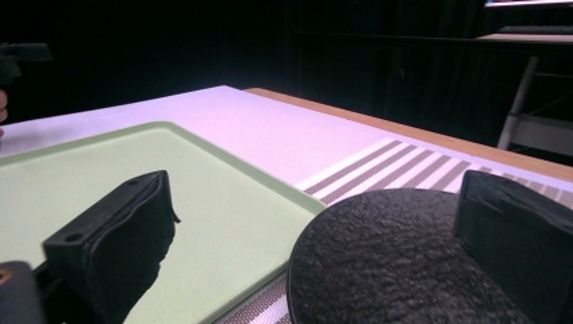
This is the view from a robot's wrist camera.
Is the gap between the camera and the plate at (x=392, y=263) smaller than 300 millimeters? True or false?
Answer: True.
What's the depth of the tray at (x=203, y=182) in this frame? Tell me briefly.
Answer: It's about 323 millimeters away.
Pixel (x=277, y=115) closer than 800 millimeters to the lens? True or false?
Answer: True.
